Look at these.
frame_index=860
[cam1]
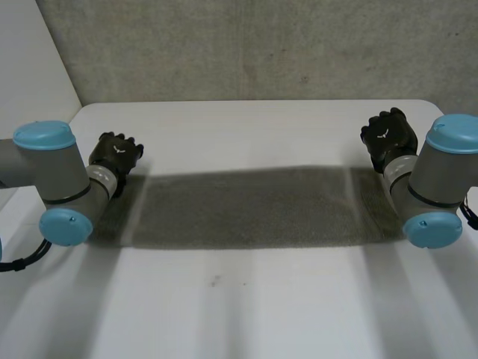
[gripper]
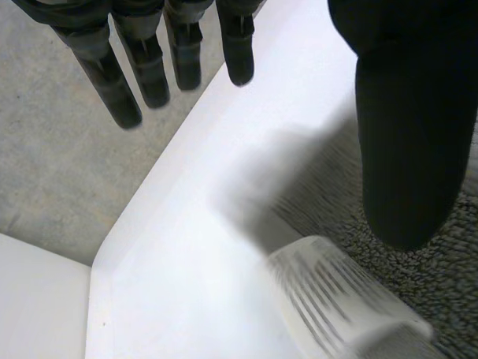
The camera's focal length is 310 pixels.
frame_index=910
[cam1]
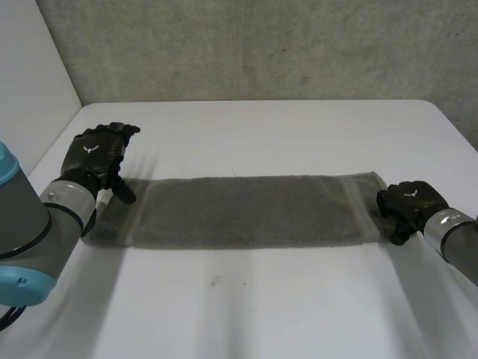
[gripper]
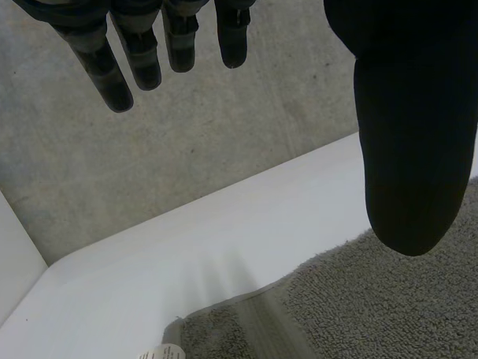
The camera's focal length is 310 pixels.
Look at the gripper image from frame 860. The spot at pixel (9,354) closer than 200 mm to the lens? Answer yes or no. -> No
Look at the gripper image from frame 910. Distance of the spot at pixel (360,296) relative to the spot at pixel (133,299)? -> Around 252 mm
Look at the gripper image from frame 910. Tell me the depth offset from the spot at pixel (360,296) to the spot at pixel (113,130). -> Around 374 mm
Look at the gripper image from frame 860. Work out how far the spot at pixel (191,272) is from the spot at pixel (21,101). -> Around 395 mm
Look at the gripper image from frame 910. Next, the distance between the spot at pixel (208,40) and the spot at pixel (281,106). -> Around 201 mm
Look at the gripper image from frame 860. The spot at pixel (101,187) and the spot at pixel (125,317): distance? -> Around 278 mm
